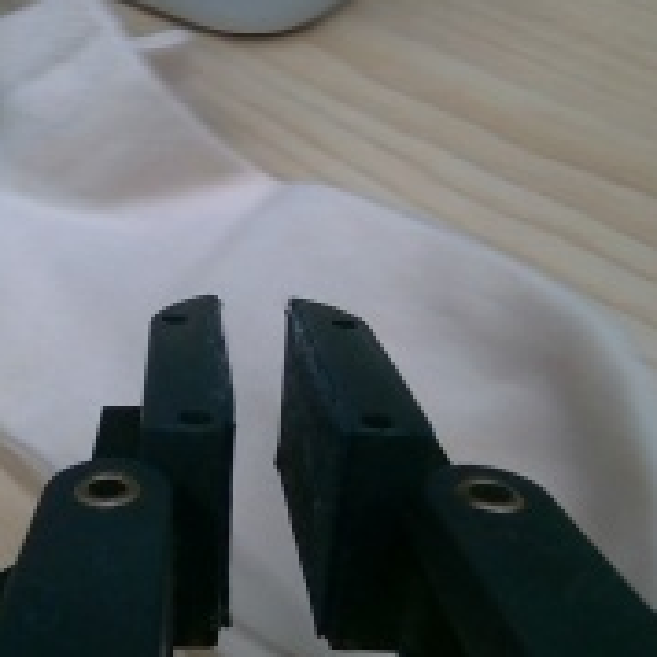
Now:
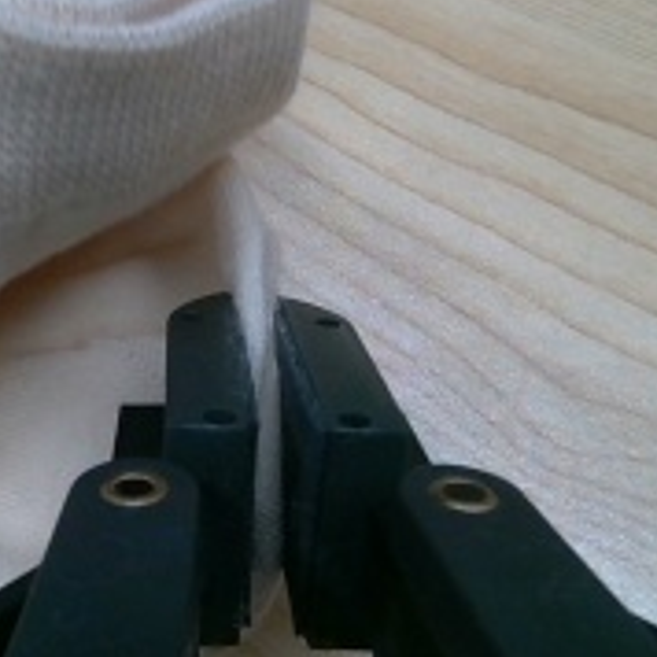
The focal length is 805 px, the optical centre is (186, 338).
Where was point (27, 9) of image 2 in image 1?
moved
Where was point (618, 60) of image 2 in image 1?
[636, 141]
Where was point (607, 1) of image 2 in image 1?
[627, 95]
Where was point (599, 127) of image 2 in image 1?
[622, 191]
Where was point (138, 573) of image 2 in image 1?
on the gripper
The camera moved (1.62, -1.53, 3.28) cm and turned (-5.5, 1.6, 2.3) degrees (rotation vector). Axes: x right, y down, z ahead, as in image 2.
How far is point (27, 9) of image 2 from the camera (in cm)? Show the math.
Match in image 1: it moved, so can't triangulate
Estimated depth: about 6.9 cm
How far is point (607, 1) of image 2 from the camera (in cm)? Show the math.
Match in image 1: (627, 95)
Lens distortion: small
With the camera's turn undone = (627, 95) rotated by (5.5, -1.6, -2.3) degrees = (601, -5)
Shift in x = 601 - 607 = -6 px, too small to triangulate
Estimated depth: about 15.2 cm
